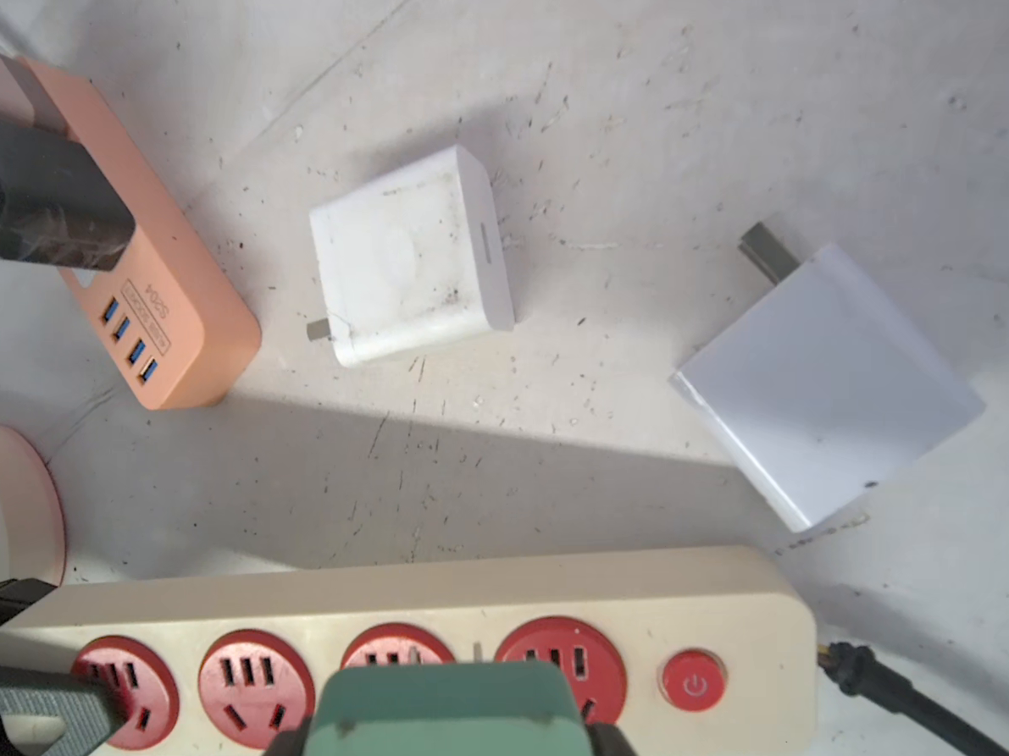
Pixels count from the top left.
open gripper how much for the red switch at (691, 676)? 1.5 cm.
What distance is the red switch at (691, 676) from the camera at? 13.6 cm.
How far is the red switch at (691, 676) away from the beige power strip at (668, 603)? 1.7 cm.
